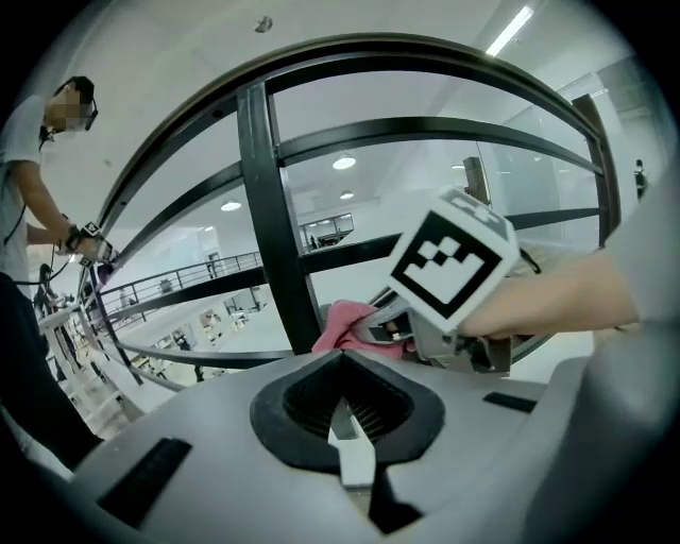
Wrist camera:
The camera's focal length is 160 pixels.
How much distance separates the camera from the spot at (358, 275)? Tell me briefly. Answer: That's 6.3 feet.
By what amount is the spot at (430, 179) deeper than the spot at (398, 203)? Tell me briefly. Answer: Around 3.7 feet, I think.
the spot at (435, 170) vs the spot at (323, 293), which is further away
Tell me briefly. Answer: The spot at (435, 170).
Camera distance of the spot at (418, 193)? Tell me briefly. Answer: It's 5.4 feet away.
Estimate the camera's range to the spot at (357, 270). Tell me briefly. Answer: It's about 6.3 feet away.
